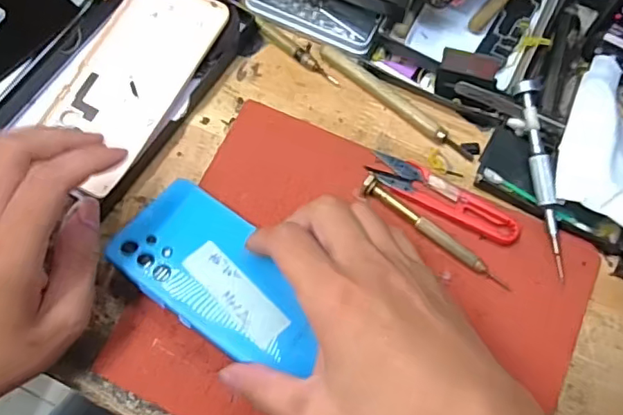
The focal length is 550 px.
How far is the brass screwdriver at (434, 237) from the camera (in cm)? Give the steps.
Edges: (366, 174), (506, 289)
Actual span across the line of sight ~ 11.3 cm
Span in the image = sqrt((506 - 366)**2 + (289 - 174)**2) = 181 px
Distance = focal length * actual span / span in the image = 550 * 11.3 / 181 = 34.3 cm
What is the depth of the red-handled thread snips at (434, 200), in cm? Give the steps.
Edges: (367, 166), (516, 242)
Actual span across the line of sight ~ 10.7 cm
Span in the image = sqrt((516 - 367)**2 + (242 - 166)**2) = 167 px
Distance = focal length * actual span / span in the image = 550 * 10.7 / 167 = 35.2 cm
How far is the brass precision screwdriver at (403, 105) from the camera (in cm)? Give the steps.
Edges: (318, 50), (475, 158)
Actual span across the line of sight ~ 13.1 cm
Span in the image = sqrt((475 - 318)**2 + (158 - 50)**2) = 191 px
Distance = focal length * actual span / span in the image = 550 * 13.1 / 191 = 37.7 cm
